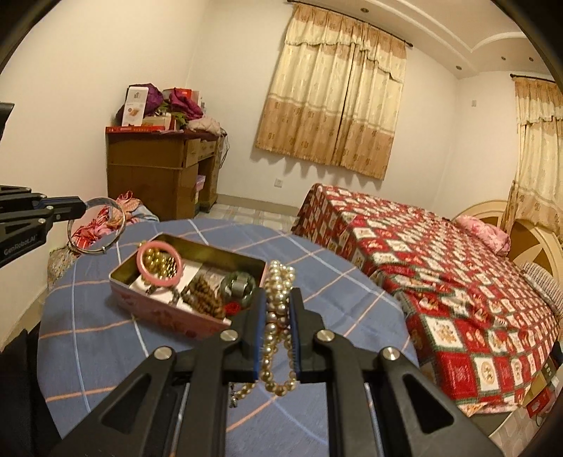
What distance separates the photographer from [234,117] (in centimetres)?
202.8

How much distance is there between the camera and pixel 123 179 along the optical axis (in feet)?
3.673

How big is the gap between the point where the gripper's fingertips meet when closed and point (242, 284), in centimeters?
17.1

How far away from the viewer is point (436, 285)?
433 mm

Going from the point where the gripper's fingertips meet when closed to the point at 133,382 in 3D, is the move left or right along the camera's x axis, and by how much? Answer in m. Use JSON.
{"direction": "left", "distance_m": 0.046}

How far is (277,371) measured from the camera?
220mm

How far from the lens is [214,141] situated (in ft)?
5.717

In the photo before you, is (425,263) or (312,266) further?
(425,263)

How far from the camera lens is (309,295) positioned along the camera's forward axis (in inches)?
14.09

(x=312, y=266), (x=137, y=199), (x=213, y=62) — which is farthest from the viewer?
(x=213, y=62)

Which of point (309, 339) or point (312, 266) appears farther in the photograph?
point (312, 266)

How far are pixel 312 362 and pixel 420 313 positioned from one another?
427 millimetres

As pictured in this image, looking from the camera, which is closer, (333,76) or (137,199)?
(137,199)

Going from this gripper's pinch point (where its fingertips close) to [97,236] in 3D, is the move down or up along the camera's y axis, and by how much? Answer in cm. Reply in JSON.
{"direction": "up", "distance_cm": 5.5}

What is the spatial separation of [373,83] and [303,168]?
4.469 feet

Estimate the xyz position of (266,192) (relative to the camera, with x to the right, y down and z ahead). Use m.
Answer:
(-0.095, -0.544, 2.441)

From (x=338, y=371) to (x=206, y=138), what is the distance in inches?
66.99

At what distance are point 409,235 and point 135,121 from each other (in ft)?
5.352

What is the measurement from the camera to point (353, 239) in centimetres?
74.3

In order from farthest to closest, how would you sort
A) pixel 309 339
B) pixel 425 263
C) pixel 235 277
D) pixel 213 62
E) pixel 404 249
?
1. pixel 213 62
2. pixel 404 249
3. pixel 425 263
4. pixel 235 277
5. pixel 309 339

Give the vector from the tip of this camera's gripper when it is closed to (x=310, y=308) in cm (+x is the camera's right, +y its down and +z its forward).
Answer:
(5.7, 7.4, 20.1)

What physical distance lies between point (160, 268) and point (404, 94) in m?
2.951

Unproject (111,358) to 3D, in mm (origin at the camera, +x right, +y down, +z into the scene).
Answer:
(-188, 137, 165)

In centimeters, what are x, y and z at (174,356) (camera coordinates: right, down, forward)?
(-3.5, 4.1, 6.2)

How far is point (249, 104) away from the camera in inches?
77.30

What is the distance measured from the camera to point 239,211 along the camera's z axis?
2.360 metres

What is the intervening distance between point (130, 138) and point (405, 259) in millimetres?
1517
